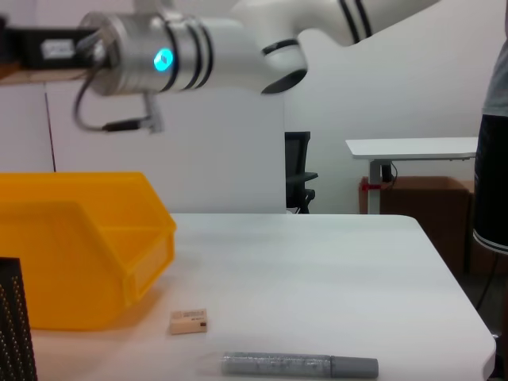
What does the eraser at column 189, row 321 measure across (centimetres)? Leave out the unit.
2.0
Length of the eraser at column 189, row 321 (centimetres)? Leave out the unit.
3.1
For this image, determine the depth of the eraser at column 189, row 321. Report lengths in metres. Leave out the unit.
0.413
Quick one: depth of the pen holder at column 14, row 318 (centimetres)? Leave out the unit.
28.1
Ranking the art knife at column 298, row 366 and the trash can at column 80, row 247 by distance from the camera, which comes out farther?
trash can
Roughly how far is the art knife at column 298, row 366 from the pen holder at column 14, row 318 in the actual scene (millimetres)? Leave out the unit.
187
